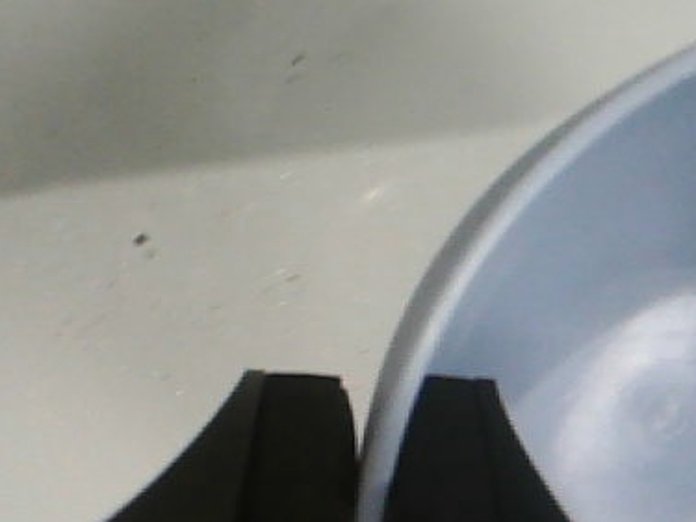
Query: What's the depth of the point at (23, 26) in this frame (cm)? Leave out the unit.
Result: 22.5
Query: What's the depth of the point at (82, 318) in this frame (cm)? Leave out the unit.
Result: 22.9
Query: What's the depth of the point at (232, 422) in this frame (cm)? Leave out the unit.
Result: 10.2
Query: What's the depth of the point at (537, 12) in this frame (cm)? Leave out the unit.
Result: 23.5
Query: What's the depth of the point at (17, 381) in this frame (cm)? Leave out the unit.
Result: 22.9
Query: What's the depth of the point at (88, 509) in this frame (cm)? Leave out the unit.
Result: 23.2
